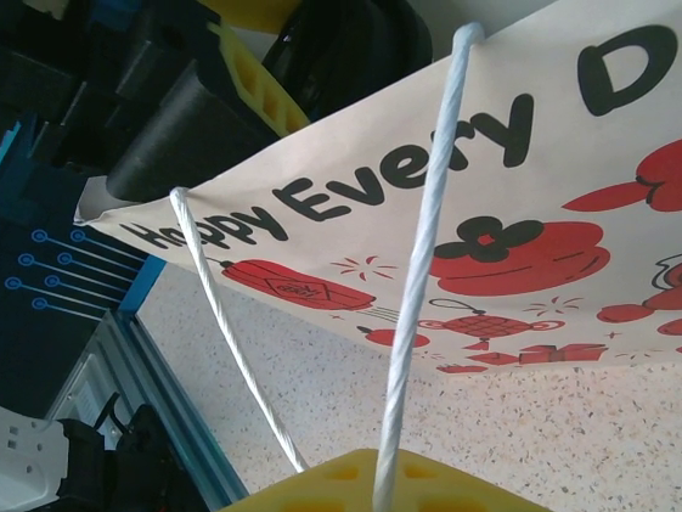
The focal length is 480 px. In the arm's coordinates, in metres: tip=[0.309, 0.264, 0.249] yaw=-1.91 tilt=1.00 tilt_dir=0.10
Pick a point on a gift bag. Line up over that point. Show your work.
Gift bag: pixel (601, 231)
Spot straight below the gripper: (609, 489)
Gap right in the picture: about 0.043 m
Gap up in the picture: about 0.063 m
Picture right, in the arm's axes = (cos(yaw), sin(yaw)) = (cos(-1.91), sin(-1.91)) = (-0.333, -0.943)
Picture up, in the arm's axes = (-sin(yaw), cos(yaw)) = (0.943, -0.333)
Move = gap right * picture right + gap up * picture up = 0.043 * (-0.333, -0.943) + 0.063 * (0.943, -0.333) = (0.045, -0.062) m
Target = tip + move = (0.309, 0.264) + (0.045, -0.062) = (0.354, 0.202) m
Length of the move = sqrt(0.045^2 + (-0.062)^2) = 0.077 m
Lined up before moving (within 0.02 m)? 0.077 >= 0.02, so no
